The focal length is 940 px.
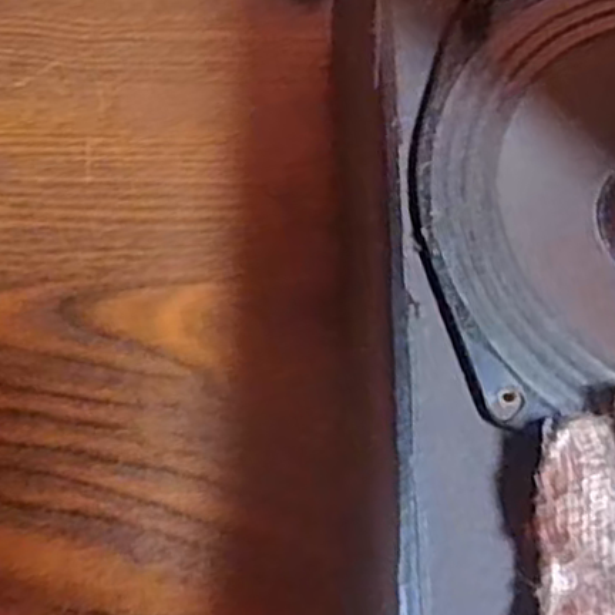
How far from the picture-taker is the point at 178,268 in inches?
12.02

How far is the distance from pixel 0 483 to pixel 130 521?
1.63 inches

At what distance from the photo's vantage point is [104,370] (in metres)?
0.293

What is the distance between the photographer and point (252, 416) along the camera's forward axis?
29.1 centimetres

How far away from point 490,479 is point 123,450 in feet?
0.416

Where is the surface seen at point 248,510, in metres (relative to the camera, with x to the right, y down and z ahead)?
(-0.018, 0.060, 0.282)

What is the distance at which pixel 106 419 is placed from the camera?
28.8 centimetres

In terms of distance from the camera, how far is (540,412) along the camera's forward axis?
8.05 inches

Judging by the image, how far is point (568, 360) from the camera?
0.209 metres

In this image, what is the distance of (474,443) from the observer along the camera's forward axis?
0.204m

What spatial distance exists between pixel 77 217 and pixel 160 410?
7.3 cm

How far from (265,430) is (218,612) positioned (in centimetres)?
5.4

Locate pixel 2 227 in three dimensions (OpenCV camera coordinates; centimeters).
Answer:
(-10.3, -2.7, 30.8)

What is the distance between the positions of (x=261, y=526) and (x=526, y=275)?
11.6 centimetres

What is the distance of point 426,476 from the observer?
201 mm

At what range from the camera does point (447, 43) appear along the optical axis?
232 mm

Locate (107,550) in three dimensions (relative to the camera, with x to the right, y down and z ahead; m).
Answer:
(-0.059, 0.071, 0.277)
